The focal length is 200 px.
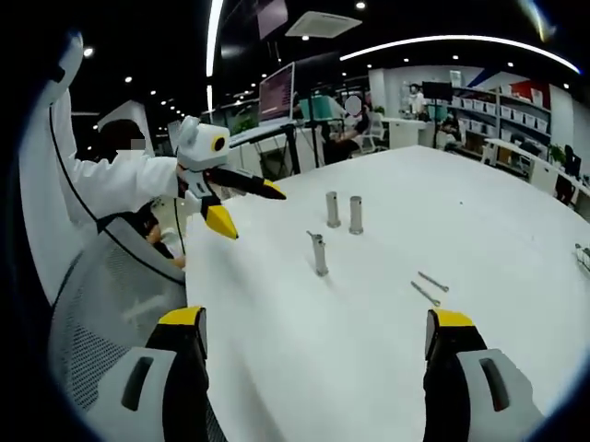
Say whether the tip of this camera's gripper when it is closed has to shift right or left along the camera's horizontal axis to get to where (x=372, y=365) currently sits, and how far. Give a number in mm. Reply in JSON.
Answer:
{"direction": "right", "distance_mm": 61}

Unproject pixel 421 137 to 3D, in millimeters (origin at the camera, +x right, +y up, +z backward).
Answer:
(2156, 1654, -2940)

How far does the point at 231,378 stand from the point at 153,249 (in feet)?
0.834

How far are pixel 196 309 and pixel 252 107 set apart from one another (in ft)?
18.373

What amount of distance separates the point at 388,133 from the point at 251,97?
368.5 centimetres

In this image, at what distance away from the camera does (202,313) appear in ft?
0.411

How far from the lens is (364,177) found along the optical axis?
0.562 metres

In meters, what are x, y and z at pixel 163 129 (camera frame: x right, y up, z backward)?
(-3.918, 2.658, -3.832)

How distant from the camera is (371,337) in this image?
0.575 ft

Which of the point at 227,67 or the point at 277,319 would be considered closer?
the point at 277,319

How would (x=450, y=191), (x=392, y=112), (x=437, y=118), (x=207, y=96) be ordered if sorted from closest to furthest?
(x=450, y=191) → (x=437, y=118) → (x=207, y=96) → (x=392, y=112)

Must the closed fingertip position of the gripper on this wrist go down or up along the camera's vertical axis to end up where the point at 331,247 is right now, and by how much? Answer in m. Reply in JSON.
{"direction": "up", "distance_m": 0.027}

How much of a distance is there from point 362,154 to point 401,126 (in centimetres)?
124.0

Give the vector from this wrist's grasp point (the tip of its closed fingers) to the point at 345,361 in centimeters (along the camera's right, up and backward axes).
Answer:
(3.4, -7.3, -3.3)

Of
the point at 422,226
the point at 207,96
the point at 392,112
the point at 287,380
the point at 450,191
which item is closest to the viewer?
the point at 287,380

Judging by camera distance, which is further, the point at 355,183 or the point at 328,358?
the point at 355,183

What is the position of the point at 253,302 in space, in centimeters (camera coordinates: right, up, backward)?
(-7.0, -10.1, -23.9)

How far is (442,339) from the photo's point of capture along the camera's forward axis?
7.9 cm

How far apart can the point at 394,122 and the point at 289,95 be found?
298.5cm

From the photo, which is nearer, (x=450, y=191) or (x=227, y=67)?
(x=450, y=191)

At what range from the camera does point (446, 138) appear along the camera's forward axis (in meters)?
3.005

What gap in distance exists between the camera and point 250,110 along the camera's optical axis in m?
4.479

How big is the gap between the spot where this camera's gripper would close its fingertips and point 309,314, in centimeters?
9.9

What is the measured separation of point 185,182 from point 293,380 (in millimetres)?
282

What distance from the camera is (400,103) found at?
4.284m

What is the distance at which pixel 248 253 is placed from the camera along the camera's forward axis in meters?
0.330

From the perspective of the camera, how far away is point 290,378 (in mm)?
149
